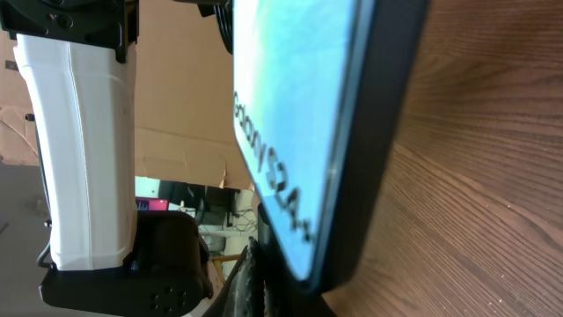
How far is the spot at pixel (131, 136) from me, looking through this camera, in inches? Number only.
8.6
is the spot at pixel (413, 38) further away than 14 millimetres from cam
Yes
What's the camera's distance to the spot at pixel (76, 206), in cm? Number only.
20.7
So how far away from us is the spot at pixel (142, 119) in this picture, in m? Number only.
0.881
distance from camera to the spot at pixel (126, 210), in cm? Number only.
23.2
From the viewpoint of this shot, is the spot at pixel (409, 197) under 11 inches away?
No
